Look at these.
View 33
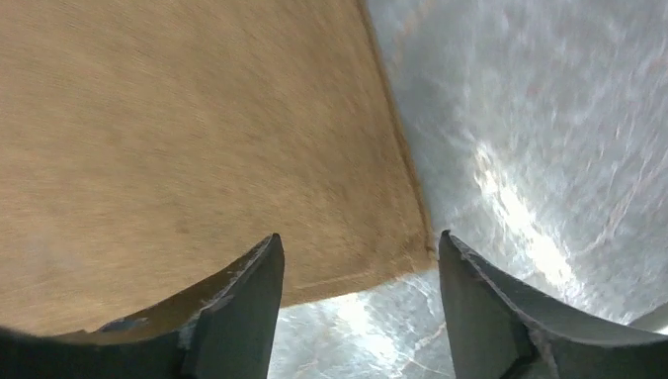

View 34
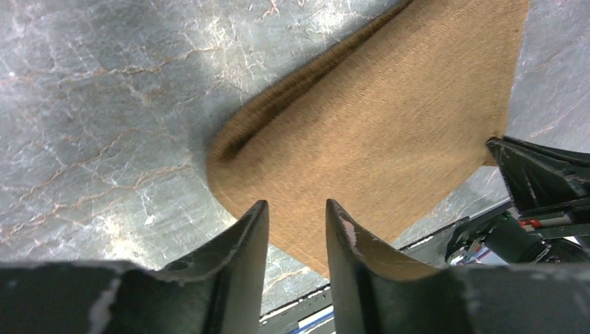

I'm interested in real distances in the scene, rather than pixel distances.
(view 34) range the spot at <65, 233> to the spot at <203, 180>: 7.2 cm
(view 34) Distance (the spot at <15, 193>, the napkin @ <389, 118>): 21.4 cm
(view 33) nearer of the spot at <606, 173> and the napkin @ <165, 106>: The spot at <606, 173>
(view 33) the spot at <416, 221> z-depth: 19.0 cm
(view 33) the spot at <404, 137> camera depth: 18.3 cm
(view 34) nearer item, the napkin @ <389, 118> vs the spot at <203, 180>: The spot at <203, 180>
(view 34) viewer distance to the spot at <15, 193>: 13.1 cm
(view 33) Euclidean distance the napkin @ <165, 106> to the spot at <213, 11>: 4.8 cm
